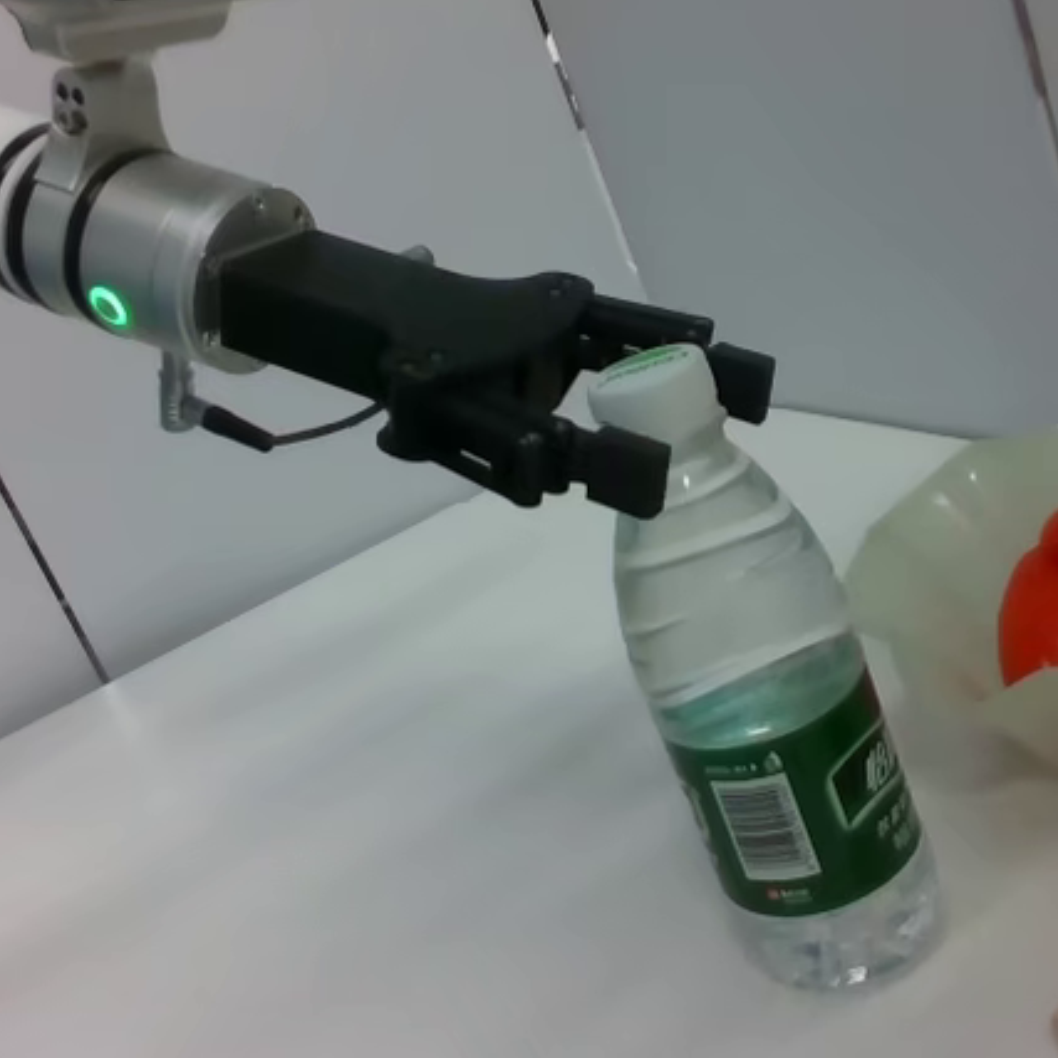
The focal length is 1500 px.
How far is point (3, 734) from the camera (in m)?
0.873
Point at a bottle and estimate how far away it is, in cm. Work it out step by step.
Position in the image: (744, 650)
Opposite edges: (651, 705), (852, 636)
Size in the image = sqrt((852 - 651)^2 + (705 - 636)^2) = 213 px
Physical size ≈ 5.5 cm
Depth = focal length * physical size / size in the image = 1500 * 5.5 / 213 = 38.7 cm
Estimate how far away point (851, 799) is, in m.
0.389
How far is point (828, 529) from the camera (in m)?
0.709
